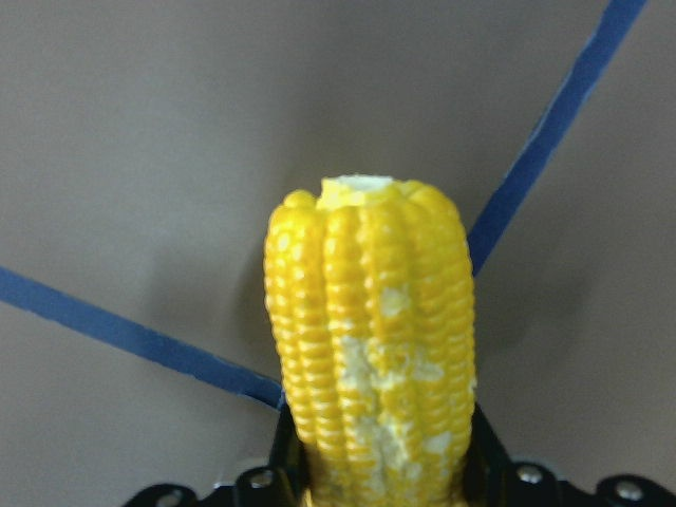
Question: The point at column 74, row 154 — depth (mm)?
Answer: About 135 mm.

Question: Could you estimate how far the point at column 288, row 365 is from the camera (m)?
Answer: About 0.120 m.

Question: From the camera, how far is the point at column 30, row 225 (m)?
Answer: About 0.139 m.

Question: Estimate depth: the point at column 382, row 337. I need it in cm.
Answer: About 11.1 cm.

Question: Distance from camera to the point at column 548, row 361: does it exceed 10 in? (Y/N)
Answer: N.

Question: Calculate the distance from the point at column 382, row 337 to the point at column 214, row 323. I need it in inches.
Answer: About 2.6 in.

